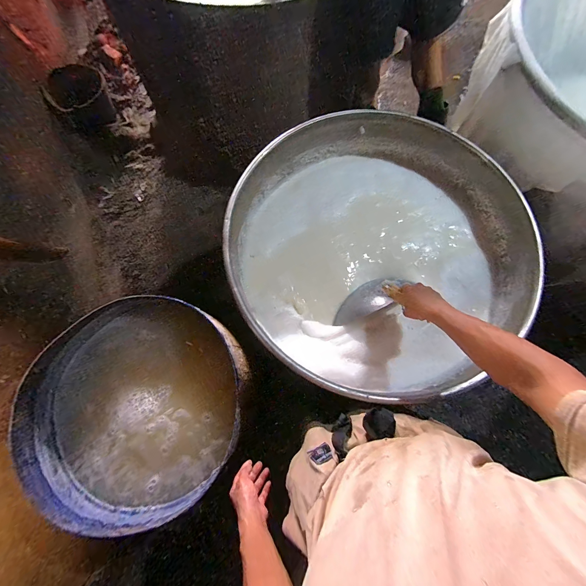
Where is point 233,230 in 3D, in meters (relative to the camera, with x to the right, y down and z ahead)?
(-0.167, -0.182, 0.800)

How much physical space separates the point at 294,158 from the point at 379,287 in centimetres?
48.7

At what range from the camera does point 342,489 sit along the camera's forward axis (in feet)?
1.185

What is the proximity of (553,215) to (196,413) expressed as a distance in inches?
49.18

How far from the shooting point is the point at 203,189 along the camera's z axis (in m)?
1.485

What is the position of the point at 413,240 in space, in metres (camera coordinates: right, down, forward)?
(0.368, -0.164, 0.835)

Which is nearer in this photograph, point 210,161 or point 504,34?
point 504,34

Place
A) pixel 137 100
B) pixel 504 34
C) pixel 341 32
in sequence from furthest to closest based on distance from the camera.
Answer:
pixel 137 100
pixel 341 32
pixel 504 34

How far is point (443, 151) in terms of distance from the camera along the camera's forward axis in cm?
80.1

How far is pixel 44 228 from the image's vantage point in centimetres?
126.0

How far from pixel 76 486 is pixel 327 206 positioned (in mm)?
1058

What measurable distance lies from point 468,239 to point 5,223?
1.678 meters

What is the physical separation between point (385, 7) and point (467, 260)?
847mm

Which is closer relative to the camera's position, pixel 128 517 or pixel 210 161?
pixel 128 517

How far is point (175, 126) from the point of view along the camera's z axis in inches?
50.13

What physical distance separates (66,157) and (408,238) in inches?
68.07

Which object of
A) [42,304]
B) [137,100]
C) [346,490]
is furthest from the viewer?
[137,100]

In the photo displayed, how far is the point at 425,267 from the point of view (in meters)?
0.809

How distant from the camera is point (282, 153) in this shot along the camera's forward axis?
849 millimetres

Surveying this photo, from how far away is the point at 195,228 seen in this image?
5.261 ft

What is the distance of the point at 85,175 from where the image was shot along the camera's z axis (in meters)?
1.551

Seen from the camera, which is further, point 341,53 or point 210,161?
point 210,161

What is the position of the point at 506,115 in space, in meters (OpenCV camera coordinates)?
(0.628, -0.521, 0.782)
